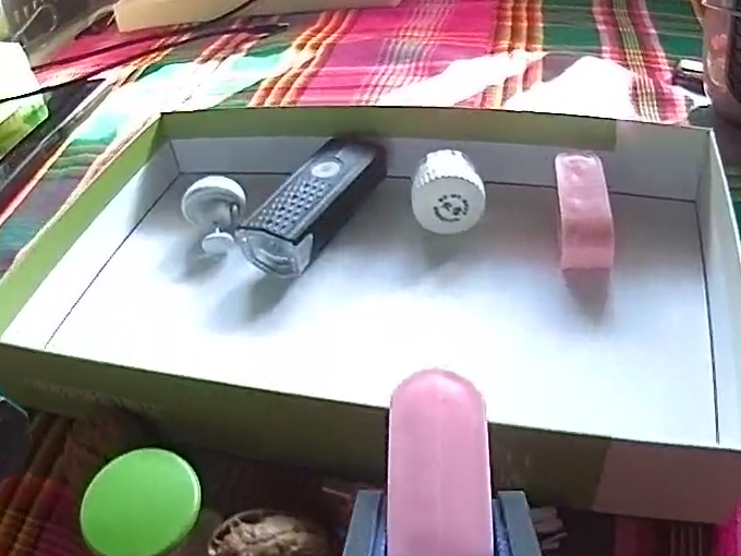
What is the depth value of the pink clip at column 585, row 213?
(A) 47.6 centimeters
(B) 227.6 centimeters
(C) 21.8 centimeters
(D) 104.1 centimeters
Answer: C
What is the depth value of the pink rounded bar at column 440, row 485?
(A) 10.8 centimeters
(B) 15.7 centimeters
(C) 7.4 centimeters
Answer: A
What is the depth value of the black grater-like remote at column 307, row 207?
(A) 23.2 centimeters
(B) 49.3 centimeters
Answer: A
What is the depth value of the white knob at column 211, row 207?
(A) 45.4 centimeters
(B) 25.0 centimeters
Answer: B
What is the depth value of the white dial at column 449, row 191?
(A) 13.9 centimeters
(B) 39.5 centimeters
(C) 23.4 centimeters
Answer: C
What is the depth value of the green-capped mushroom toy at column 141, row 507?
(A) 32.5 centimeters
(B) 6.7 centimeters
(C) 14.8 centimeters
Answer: C
